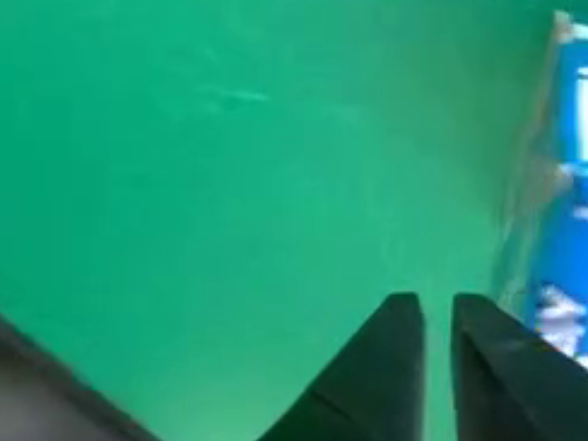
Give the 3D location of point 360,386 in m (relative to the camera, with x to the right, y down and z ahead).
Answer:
(0.007, 0.016, 0.076)

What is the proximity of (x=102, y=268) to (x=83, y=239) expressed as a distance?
1.3 cm

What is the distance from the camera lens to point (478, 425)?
0.089 metres

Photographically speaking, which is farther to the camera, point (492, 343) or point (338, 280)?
point (338, 280)

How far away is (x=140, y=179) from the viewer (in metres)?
0.284

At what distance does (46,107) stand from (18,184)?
37mm

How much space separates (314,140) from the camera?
0.256 metres

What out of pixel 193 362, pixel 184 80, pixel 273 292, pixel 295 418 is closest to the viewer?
pixel 295 418

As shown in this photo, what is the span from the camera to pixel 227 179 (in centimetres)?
27.3

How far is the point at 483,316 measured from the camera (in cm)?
9.4

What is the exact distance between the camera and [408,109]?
24.0cm

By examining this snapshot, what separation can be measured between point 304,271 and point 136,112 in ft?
0.261

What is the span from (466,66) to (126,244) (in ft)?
0.475

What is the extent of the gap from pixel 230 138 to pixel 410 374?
194 millimetres

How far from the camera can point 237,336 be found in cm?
30.5

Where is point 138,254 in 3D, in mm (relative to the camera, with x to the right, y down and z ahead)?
(-57, 12, 300)

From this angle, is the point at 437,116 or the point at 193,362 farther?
the point at 193,362

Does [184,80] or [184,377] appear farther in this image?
[184,377]

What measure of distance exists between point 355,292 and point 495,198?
63 mm

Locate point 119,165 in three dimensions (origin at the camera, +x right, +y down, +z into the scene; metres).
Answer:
(-0.061, -0.020, 0.284)

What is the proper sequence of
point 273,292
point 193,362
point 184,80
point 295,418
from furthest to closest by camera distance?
1. point 193,362
2. point 273,292
3. point 184,80
4. point 295,418

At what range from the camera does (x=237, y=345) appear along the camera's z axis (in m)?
0.307

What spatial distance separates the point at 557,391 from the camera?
0.243 ft
